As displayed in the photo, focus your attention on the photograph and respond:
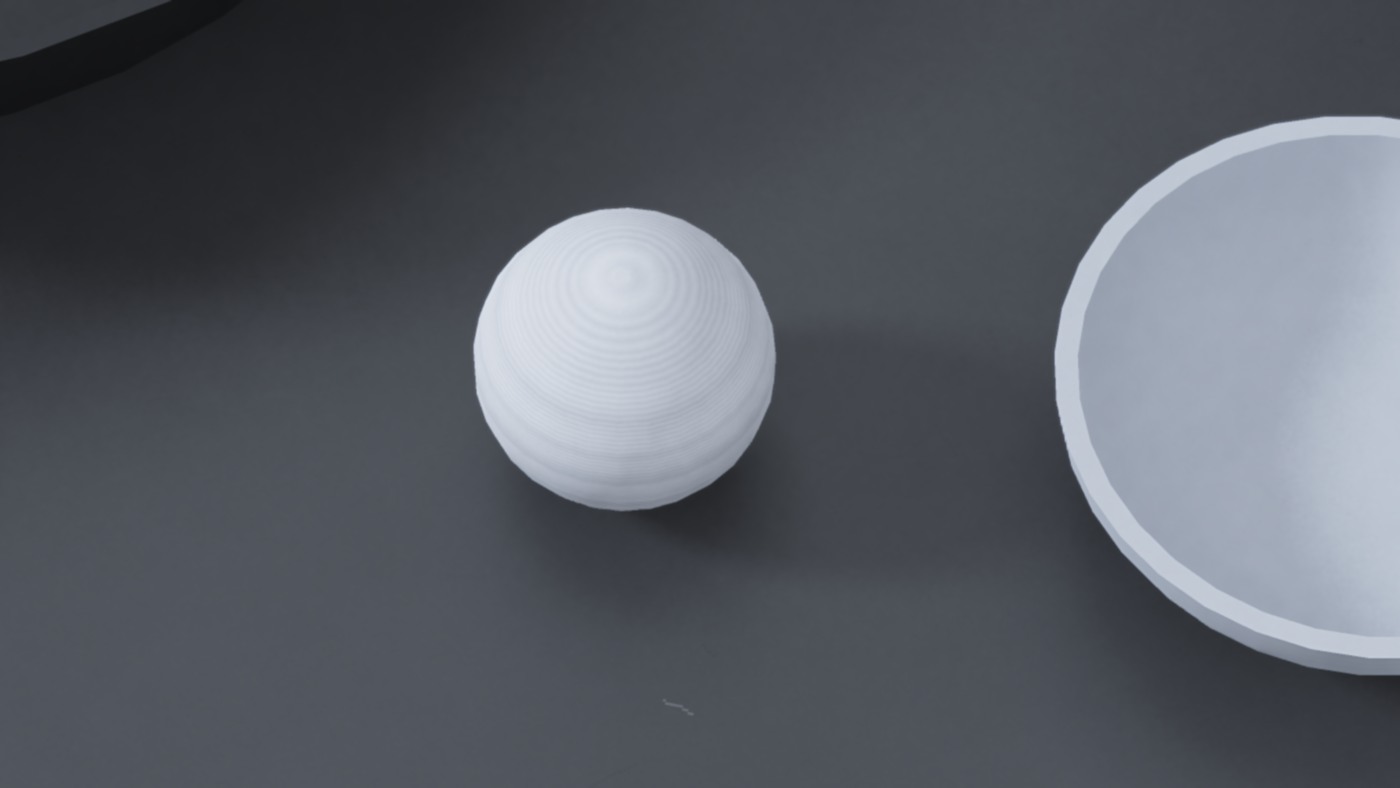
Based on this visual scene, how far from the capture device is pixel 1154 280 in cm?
65.4

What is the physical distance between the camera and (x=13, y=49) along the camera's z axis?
63.6 cm

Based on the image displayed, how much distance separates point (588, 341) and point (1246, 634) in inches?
3.61

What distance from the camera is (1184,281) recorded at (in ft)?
2.156

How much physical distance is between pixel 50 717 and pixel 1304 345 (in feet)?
0.578

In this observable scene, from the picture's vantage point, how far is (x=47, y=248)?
26.51 inches

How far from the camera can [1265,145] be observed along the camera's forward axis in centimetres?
65.2

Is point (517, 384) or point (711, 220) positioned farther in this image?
point (711, 220)

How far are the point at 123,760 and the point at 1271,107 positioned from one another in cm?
18.7

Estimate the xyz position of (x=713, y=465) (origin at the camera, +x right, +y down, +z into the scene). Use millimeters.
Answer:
(2, 9, 632)

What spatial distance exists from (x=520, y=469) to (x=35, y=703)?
7.2 centimetres

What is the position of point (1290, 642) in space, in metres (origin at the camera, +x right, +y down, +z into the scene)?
(0.075, 0.031, 0.612)

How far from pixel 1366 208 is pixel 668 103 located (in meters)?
0.100

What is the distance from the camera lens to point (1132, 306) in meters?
0.652

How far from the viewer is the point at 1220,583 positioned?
2.090 ft

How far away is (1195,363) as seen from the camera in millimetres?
657

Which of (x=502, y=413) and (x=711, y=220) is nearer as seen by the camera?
(x=502, y=413)

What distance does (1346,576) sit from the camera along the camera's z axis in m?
0.641

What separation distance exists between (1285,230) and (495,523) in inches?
4.52

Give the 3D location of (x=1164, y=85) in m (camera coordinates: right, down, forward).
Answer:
(0.066, -0.044, 0.688)
